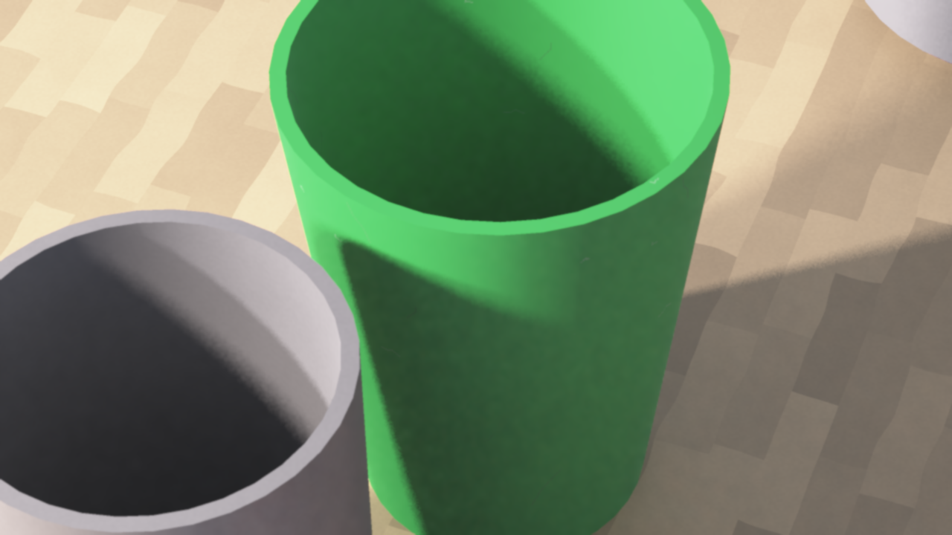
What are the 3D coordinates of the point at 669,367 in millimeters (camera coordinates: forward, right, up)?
(585, 40, -21)

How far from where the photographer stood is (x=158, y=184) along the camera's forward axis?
0.624m

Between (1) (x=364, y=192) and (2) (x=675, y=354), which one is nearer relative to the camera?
(1) (x=364, y=192)

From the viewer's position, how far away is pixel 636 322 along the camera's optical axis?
0.503 metres

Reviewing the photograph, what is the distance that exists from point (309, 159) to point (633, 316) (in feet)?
0.215

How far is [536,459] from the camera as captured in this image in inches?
20.62

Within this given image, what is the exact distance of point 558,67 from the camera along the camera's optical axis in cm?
53.9

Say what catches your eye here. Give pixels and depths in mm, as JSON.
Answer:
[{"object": "cup", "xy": [510, 312], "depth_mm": 485}]

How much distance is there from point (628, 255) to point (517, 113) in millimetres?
72

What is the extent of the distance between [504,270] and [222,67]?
0.192 meters

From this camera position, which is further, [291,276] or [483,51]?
[483,51]

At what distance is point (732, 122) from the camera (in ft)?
2.084

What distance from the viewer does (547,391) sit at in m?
0.506

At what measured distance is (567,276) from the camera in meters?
0.480

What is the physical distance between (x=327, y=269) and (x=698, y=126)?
71 millimetres

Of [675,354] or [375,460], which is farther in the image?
[675,354]

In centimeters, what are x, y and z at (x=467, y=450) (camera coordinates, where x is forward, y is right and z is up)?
(52.2, -0.2, -3.4)

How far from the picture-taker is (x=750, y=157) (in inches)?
24.70
